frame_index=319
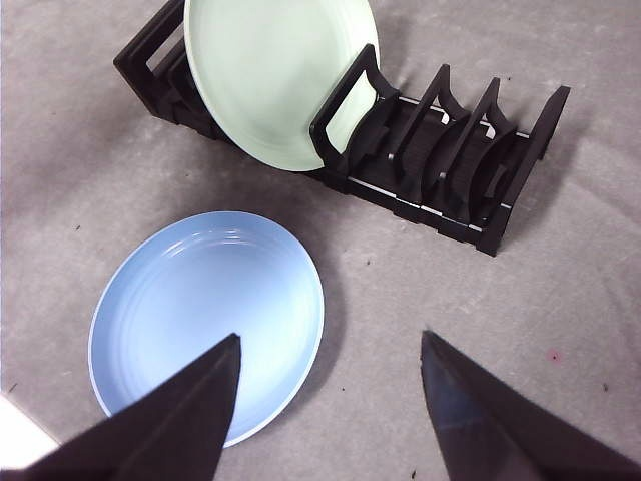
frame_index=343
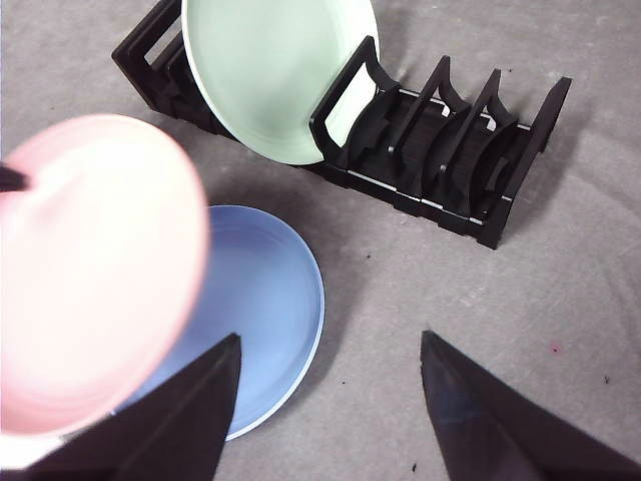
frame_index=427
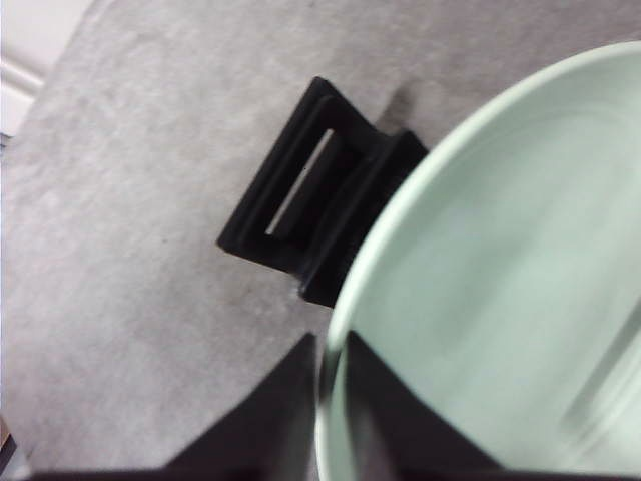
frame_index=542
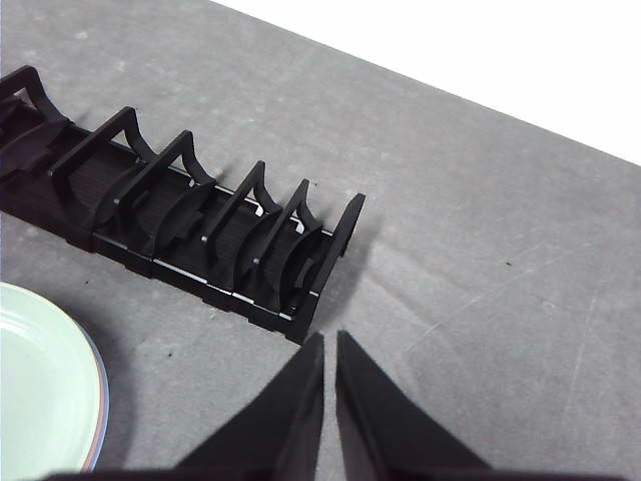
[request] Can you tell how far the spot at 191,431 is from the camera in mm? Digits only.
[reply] 322
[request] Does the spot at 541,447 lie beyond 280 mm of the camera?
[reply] yes
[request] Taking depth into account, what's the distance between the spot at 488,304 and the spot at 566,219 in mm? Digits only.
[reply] 190
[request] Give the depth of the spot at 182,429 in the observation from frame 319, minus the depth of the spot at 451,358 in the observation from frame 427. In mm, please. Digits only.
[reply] -76
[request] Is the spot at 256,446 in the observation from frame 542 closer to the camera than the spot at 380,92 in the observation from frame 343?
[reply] yes
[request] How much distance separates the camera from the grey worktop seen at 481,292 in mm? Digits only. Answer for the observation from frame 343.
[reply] 361
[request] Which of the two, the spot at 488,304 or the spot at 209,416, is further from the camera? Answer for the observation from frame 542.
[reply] spot at 488,304
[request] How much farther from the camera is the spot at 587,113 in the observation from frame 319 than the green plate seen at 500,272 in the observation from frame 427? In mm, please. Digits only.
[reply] 263
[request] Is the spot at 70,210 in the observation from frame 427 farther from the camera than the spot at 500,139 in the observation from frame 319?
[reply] yes
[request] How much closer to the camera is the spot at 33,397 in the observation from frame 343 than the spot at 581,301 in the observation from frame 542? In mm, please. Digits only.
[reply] 205
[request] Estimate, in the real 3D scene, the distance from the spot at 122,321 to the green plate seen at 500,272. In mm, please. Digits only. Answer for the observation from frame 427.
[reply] 359
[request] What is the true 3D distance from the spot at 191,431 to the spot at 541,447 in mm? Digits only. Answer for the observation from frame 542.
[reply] 274
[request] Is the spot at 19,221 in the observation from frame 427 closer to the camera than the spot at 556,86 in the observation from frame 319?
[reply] no
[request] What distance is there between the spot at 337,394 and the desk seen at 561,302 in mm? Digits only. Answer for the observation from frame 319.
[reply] 187
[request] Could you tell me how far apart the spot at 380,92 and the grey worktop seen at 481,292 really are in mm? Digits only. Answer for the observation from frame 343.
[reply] 210
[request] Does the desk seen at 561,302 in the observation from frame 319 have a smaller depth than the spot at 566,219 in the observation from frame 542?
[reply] yes
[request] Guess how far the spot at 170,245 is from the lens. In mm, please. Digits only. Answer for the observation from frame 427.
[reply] 405
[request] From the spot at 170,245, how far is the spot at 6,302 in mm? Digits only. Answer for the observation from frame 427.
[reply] 254
